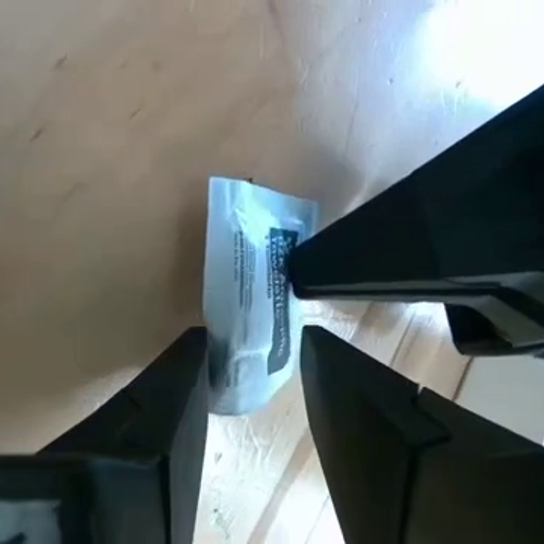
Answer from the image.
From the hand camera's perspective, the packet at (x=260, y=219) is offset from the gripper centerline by 3 cm up.
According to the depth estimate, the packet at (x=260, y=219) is 11 cm from the camera.
